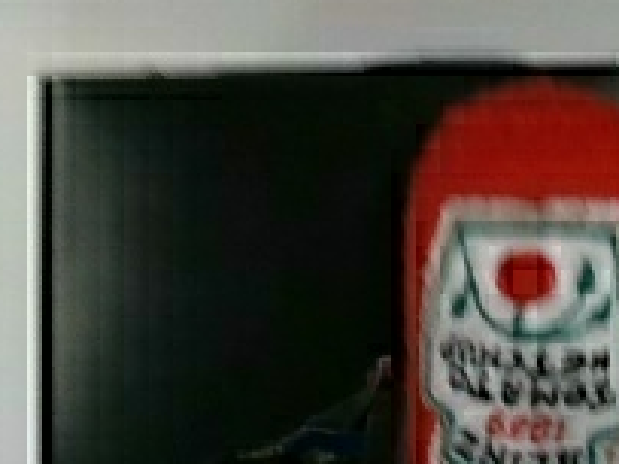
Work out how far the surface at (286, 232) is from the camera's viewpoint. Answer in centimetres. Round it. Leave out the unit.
27
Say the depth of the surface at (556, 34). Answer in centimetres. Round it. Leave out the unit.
26
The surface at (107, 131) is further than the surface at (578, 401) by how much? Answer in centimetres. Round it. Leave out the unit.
6
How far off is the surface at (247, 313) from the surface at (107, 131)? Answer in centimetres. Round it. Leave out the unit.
7
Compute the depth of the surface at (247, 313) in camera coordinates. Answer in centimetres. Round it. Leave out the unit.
28
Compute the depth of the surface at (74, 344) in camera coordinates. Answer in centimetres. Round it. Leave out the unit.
29
